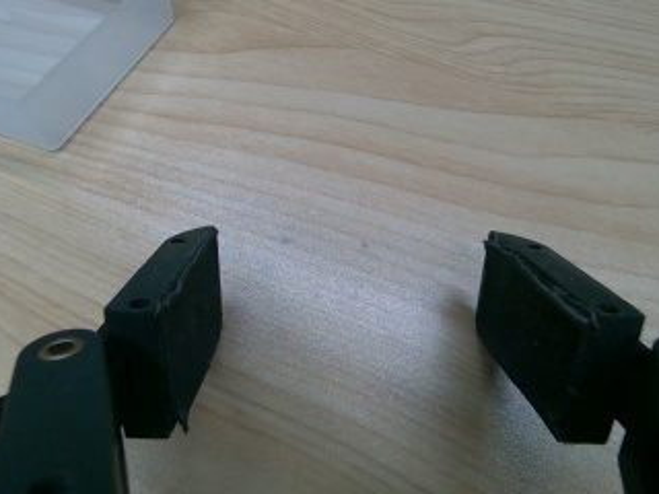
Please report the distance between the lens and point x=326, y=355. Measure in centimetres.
I'd estimate 10.2 cm.
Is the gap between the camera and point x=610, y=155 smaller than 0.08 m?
No
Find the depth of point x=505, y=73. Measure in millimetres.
That's 151 mm.
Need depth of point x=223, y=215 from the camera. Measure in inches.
That's 4.7 in.
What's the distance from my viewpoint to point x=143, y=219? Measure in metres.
Roughly 0.117 m.
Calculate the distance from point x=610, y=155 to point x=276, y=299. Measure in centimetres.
roughly 10.7 cm
